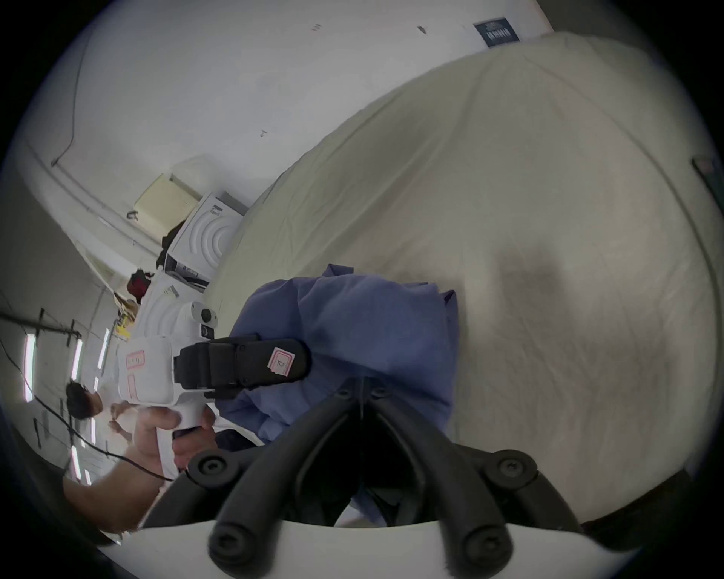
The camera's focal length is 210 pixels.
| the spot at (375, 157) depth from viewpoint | 30.6 cm. |
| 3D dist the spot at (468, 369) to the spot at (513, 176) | 16.0 cm. |
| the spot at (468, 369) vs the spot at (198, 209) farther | The spot at (198, 209). |
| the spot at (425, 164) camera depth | 21.6 cm. |
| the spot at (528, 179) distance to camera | 12.5 cm. |
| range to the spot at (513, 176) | 13.6 cm. |
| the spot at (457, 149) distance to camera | 19.2 cm. |
